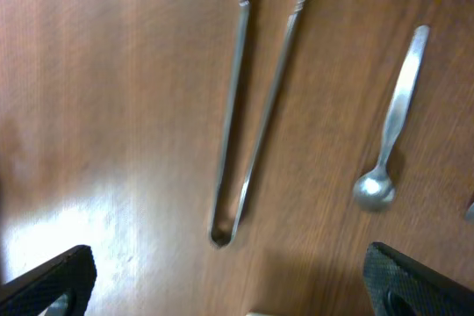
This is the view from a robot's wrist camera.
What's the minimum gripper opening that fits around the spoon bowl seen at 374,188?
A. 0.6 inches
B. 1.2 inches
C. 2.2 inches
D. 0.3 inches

B

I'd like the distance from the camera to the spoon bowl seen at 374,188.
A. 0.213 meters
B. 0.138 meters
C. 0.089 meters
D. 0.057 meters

A

